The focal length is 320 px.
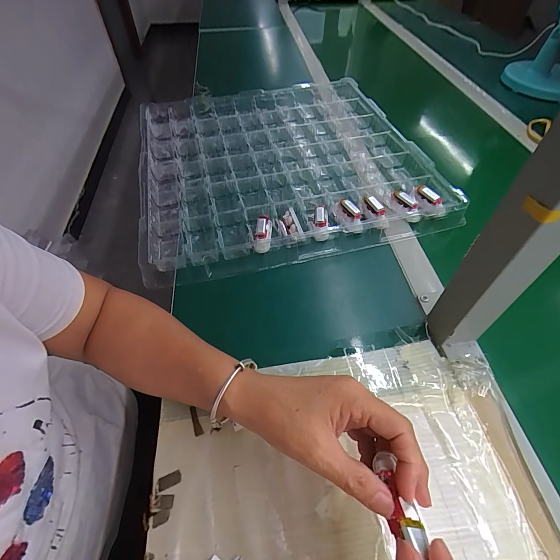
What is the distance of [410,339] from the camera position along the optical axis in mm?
362

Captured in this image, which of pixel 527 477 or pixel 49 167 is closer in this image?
pixel 527 477

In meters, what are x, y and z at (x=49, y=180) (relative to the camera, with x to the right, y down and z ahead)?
(-1.121, -0.482, 1.550)

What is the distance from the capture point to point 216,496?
271mm

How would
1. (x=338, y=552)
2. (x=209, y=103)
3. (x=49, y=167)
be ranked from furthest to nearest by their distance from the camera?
(x=49, y=167), (x=209, y=103), (x=338, y=552)

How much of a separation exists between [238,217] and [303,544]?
0.391m

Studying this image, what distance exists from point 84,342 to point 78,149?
5.723 feet

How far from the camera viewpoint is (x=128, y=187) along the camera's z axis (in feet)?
5.876

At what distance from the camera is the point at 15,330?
0.233m

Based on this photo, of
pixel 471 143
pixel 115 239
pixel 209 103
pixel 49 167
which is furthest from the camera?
pixel 115 239

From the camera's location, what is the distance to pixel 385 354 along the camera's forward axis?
350 mm

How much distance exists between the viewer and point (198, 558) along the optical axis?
246 millimetres

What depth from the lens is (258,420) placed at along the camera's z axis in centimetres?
23.2

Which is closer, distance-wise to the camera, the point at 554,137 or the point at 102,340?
the point at 554,137

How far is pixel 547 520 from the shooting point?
253 millimetres

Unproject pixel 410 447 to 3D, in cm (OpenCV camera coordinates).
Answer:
(8.7, 11.1, 21.2)

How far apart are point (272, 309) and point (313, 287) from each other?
0.062 metres

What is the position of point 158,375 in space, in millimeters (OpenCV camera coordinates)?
(-109, 86, 286)

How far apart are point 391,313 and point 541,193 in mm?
198

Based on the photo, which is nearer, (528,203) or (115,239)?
(528,203)

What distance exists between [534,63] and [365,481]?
1.032 meters

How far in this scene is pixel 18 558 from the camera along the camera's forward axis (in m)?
0.225

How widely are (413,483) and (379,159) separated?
0.483 metres
